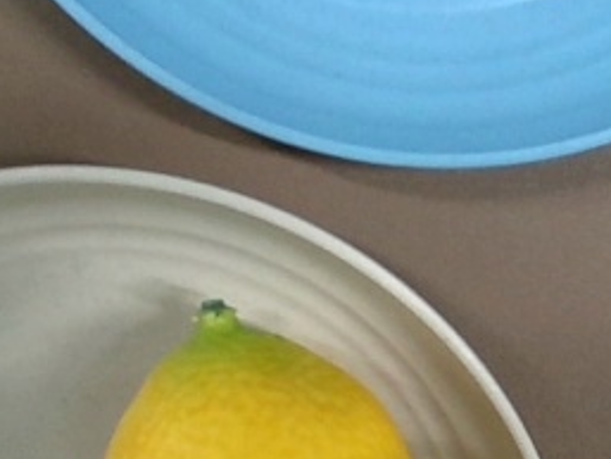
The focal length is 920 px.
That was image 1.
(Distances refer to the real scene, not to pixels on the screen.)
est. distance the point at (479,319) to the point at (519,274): 13 mm
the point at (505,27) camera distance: 177 mm
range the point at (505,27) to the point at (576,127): 25 mm
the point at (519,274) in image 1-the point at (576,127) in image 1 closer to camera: the point at (576,127) in image 1
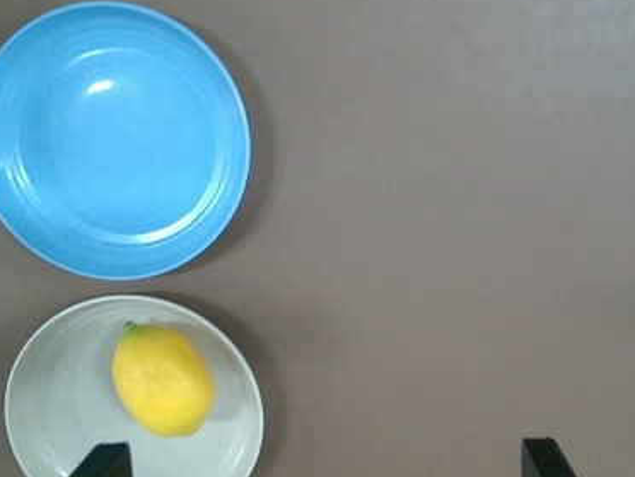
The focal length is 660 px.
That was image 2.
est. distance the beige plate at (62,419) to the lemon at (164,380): 127 mm
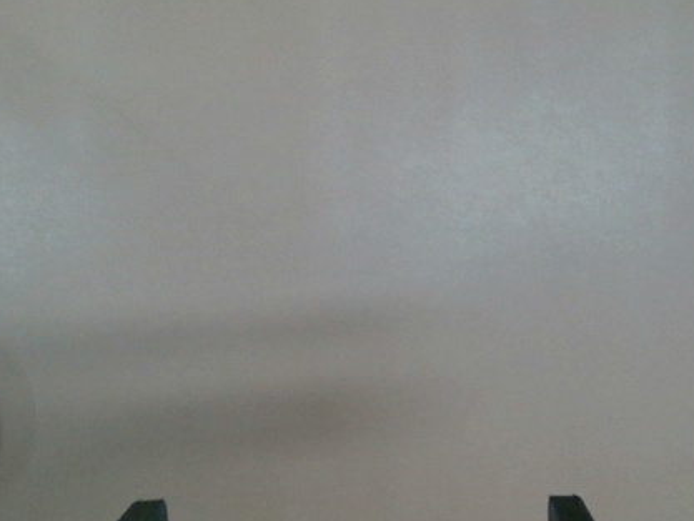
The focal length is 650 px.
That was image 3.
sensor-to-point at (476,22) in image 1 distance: 178 mm
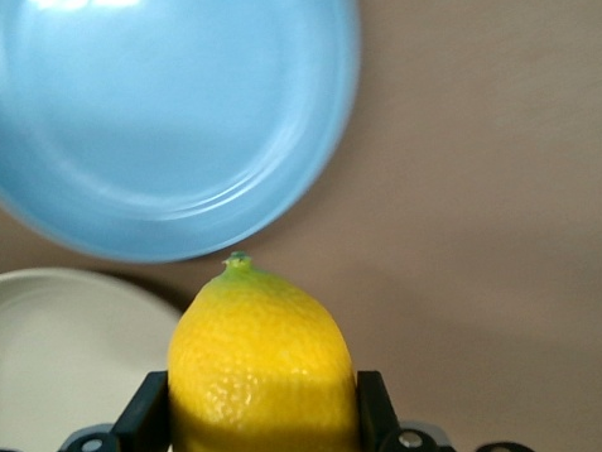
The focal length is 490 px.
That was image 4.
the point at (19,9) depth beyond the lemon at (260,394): 97 mm
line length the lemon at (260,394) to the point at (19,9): 217 mm
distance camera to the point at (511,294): 267 mm
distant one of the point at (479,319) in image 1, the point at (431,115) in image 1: the point at (479,319) in image 1
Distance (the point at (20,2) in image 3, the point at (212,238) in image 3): 283 mm
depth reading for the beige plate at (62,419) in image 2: 548 mm
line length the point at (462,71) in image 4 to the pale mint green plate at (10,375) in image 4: 298 mm
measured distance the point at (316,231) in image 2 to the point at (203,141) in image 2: 107 mm
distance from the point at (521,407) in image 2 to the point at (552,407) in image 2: 25 mm
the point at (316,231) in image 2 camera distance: 507 mm
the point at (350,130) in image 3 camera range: 598 mm
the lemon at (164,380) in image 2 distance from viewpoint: 477 mm
